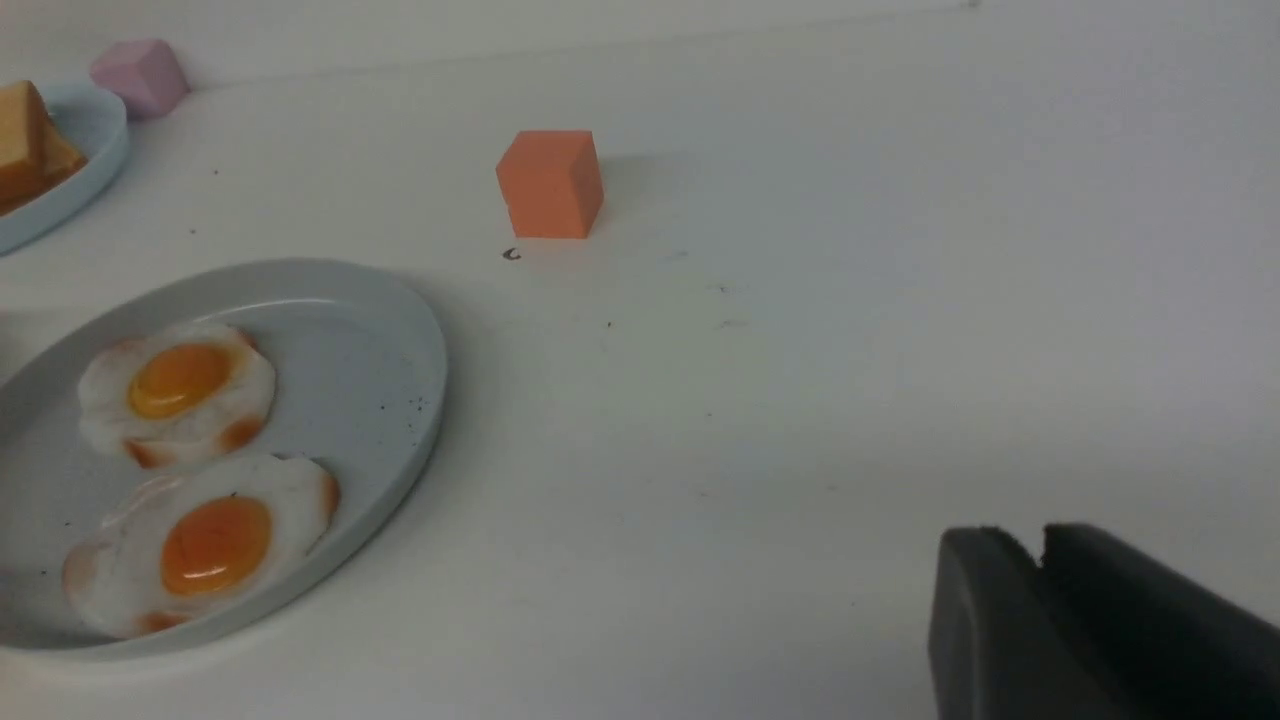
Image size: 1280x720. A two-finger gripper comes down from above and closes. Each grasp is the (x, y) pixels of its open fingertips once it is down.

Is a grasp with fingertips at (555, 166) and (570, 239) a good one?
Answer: Yes

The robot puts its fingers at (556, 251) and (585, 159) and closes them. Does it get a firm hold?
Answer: Yes

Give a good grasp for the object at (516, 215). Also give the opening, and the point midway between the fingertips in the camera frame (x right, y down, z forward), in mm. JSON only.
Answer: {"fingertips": [[529, 249], [606, 160]], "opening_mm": 72, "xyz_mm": [-40, -79, 412]}

